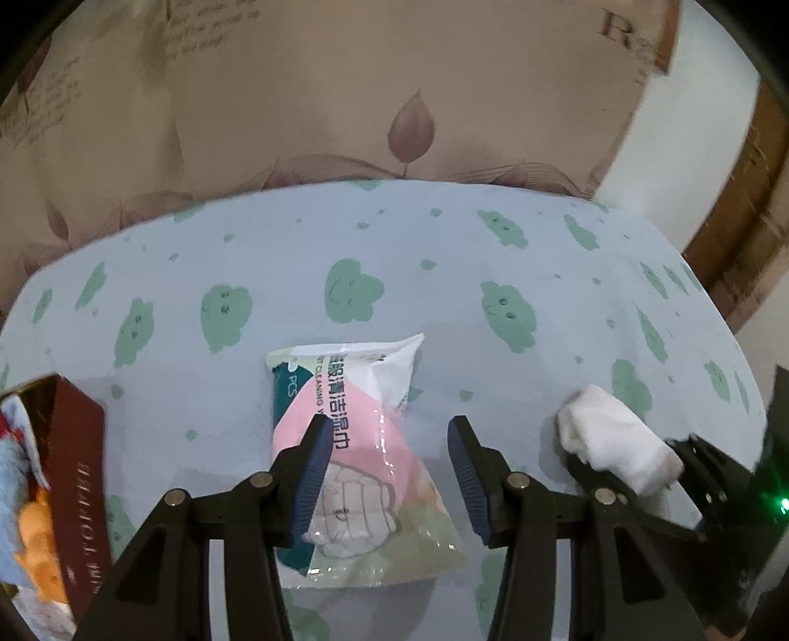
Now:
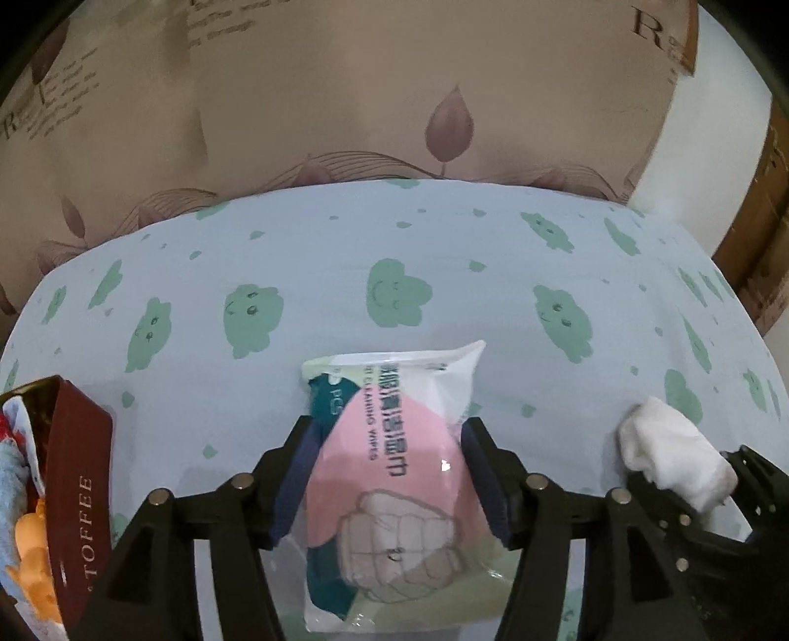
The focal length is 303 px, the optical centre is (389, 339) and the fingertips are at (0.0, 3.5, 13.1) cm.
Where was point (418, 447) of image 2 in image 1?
[358, 424]
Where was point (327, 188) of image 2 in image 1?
[295, 190]
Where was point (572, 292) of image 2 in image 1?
[520, 286]
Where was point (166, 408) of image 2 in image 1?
[153, 399]
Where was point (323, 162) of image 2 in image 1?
[292, 165]
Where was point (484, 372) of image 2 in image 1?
[427, 361]
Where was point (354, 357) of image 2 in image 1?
[310, 348]
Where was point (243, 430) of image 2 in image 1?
[219, 415]
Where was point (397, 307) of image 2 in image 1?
[351, 304]
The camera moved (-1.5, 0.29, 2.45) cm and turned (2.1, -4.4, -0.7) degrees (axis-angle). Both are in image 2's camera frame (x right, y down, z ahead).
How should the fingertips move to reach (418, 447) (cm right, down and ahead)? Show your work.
In image 1: (358, 424)
Lens distortion: small
With the camera's turn undone = (358, 424) rotated by (-2.1, 4.4, 0.7) degrees = (380, 435)
Parallax in x = 380 - 418 = -38 px
Pixels from centre = 380 - 389 = -9 px
Depth = (focal length * move right - pixels from centre * move ahead) / parallax = (303 * (-1.5) - (-9) * 2.45) / (-38) = (-454.5 - (-22.05)) / (-38) = -432.45 / (-38) = 11.4 cm
Right of the camera = (x - centre x) * depth / focal length = (418 - 389) * 11.4 / 303 = 1.1 cm
Down from the camera = (y - centre y) * depth / focal length = (447 - 339) * 11.4 / 303 = 4.1 cm
From the fingertips = (right, down, depth) - fingertips = (1.1, 4.1, 11.4) - (0.0, 3.5, 13.1) = (1.1, 0.6, -1.7) cm
Is that point where the fingertips would close? yes
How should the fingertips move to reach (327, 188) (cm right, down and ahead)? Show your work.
In image 1: (295, 190)
Lens distortion: too large to triangulate
Depth: about 28.5 cm
Right of the camera: about -6.5 cm
Down from the camera: about -15.9 cm
From the fingertips = (right, down, depth) - fingertips = (-6.5, -15.9, 28.5) - (0.0, 3.5, 13.1) = (-6.5, -19.4, 15.4) cm
Is that point where the fingertips would close? no
